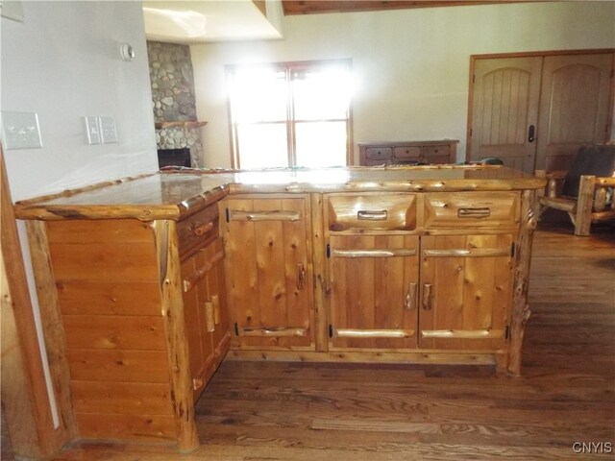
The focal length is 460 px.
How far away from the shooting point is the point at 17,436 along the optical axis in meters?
1.55

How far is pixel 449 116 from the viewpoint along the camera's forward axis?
611 centimetres

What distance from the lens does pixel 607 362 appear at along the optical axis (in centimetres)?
213

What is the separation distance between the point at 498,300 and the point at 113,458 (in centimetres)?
161

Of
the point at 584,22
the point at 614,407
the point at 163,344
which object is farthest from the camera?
the point at 584,22

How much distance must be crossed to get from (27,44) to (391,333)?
177cm

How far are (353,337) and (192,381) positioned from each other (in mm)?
778

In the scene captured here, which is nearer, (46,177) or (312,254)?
(46,177)

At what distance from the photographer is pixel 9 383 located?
1.49 m

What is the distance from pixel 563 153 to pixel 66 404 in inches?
248

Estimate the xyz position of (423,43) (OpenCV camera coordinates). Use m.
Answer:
(1.49, -2.41, 5.96)

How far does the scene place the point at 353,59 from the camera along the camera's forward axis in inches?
239

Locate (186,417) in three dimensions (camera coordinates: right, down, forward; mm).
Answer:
(-414, 642, 1589)

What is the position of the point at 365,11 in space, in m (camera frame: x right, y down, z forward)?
(0.75, -2.83, 5.96)

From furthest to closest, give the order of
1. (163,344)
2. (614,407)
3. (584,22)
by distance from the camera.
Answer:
(584,22) > (614,407) > (163,344)

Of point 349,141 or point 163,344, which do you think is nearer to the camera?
point 163,344

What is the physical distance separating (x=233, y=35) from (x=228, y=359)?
15.2 feet

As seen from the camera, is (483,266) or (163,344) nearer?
(163,344)

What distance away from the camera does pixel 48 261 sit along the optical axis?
1509 mm

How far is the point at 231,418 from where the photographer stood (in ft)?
5.94

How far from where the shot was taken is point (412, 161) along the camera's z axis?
572 cm

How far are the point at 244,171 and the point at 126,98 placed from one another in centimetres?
69

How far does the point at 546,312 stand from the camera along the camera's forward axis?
2.71 meters
